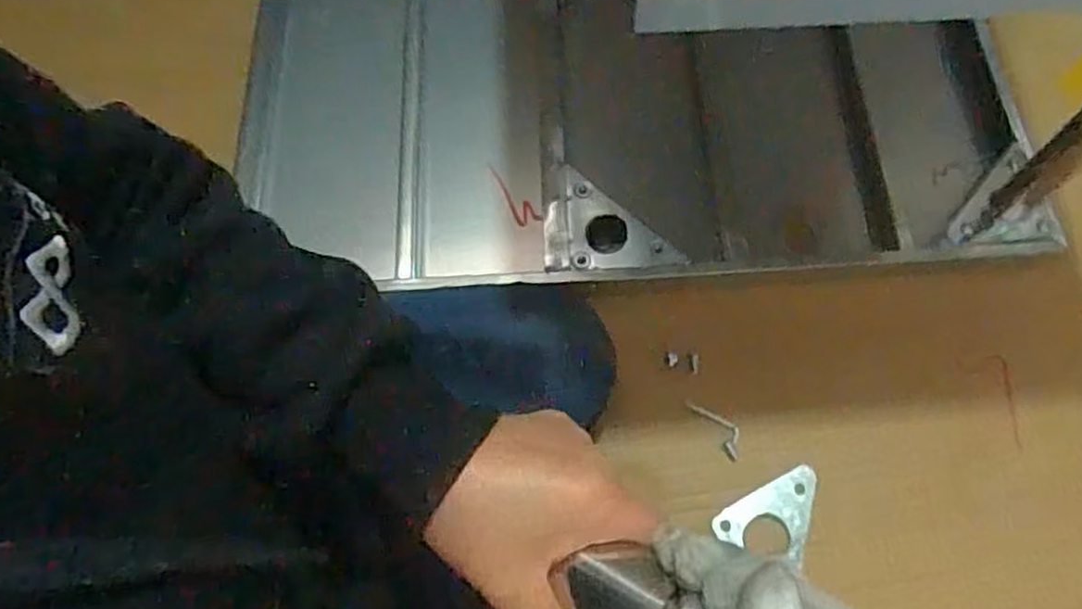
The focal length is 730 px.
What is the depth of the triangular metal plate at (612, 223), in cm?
69.0
